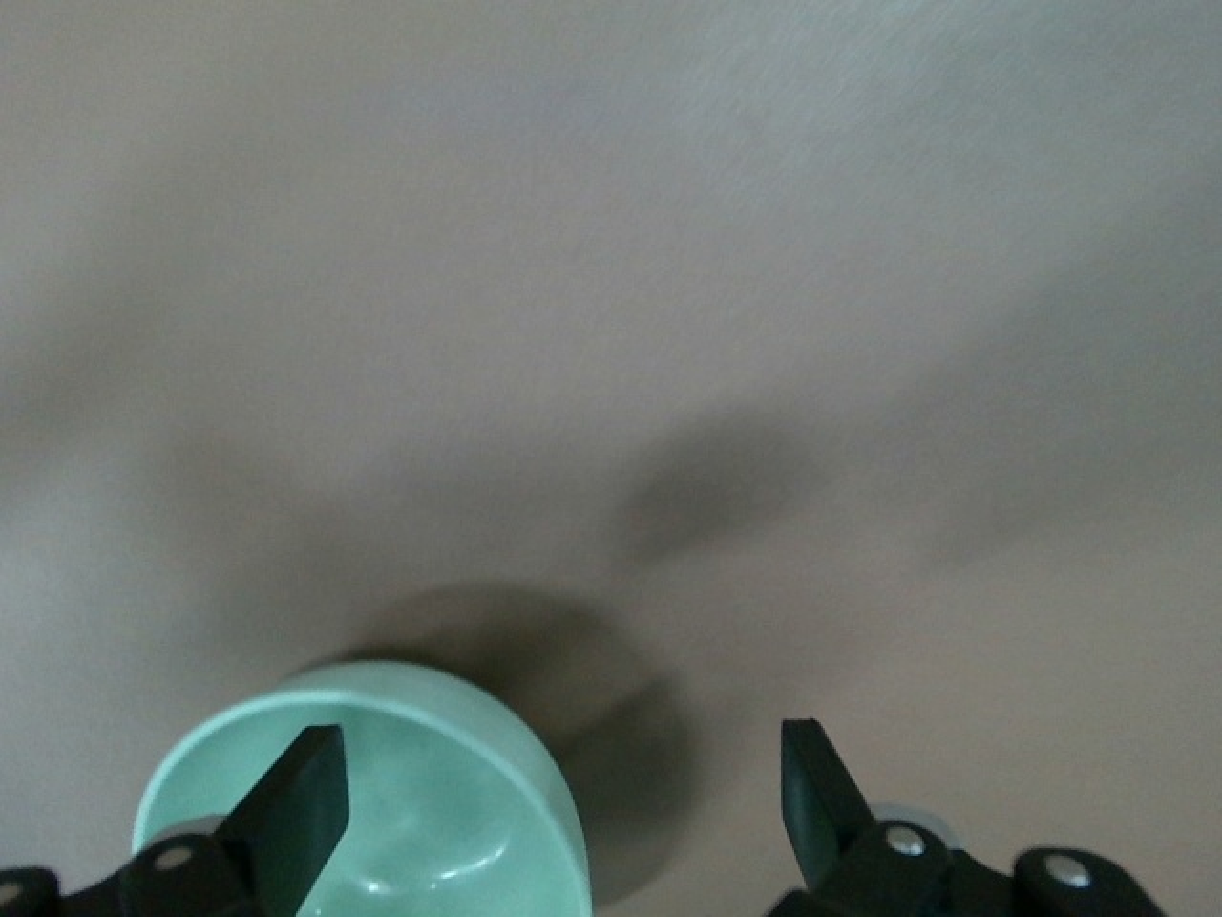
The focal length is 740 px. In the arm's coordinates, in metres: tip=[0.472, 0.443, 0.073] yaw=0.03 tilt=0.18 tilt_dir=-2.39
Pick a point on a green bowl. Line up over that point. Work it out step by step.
Green bowl: pixel (464, 826)
Going straight down, the gripper lands at: (609, 597)
Error right in the image ≈ -0.049 m
Error up in the image ≈ -0.083 m
Image right, in the arm's axes = (cos(yaw), sin(yaw)) = (cos(0.03), sin(0.03)) = (1.000, 0.030)
Image up, in the arm's axes = (-sin(yaw), cos(yaw)) = (-0.030, 1.000)
Move = error right * image right + error up * image up = -0.049 * (1.000, 0.030) + (-0.083) * (-0.030, 1.000) = (-0.047, -0.084) m
New position = tip + move = (0.472, 0.443) + (-0.047, -0.084) = (0.425, 0.359) m
Distance to move = sqrt((-0.047)^2 + (-0.084)^2) = 0.096 m
Lined up already (within 0.02 m)? 0.096 >= 0.02, so no
